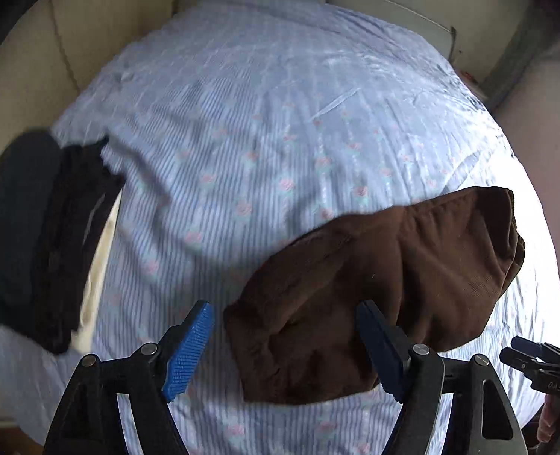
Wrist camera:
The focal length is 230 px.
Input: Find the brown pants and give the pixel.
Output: (x=381, y=288)
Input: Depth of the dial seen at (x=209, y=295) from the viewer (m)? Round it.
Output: I'd need a view that shows the dial, and this one doesn't.
